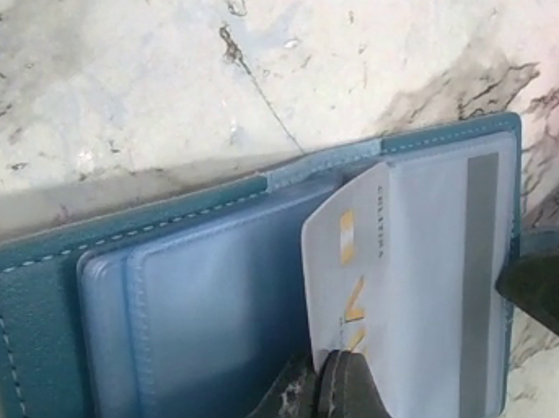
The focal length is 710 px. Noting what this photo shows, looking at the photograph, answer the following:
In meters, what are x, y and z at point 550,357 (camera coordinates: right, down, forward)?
(0.102, 0.056, 0.253)

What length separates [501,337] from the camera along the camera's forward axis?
20.7cm

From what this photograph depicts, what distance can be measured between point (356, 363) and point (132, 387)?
0.04 metres

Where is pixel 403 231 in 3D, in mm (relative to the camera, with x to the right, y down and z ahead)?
(31, 6, 173)

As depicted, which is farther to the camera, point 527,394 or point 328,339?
point 527,394

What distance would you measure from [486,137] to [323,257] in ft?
0.22

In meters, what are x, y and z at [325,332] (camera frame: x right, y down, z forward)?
(0.010, 0.026, 0.148)

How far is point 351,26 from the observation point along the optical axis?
16.2 cm

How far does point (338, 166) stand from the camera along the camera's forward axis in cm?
16.3

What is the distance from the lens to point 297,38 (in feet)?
0.50

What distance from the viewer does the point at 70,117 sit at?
127 mm

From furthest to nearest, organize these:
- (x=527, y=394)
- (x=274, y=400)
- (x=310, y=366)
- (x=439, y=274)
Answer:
(x=527, y=394)
(x=439, y=274)
(x=310, y=366)
(x=274, y=400)

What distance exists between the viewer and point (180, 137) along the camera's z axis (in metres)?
0.14

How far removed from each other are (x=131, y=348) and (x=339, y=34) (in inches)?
3.24

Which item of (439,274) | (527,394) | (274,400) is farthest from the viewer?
(527,394)

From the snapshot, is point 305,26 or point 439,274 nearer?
point 305,26

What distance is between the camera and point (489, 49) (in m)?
0.19

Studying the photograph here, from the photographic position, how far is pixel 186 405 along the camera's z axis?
0.447 ft

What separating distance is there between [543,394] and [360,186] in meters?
0.15

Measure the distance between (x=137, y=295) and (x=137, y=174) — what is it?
0.079ft

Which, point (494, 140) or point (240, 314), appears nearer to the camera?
point (240, 314)

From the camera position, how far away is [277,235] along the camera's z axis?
14.4cm
